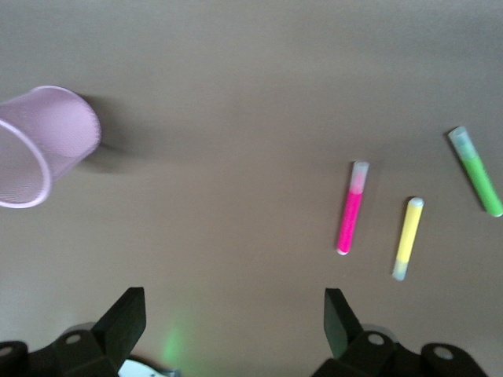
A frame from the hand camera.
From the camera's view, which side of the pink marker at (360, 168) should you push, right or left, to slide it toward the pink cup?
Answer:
Right
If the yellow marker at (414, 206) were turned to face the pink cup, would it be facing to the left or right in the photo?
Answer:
Left
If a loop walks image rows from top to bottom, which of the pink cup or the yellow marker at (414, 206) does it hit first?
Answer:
The pink cup
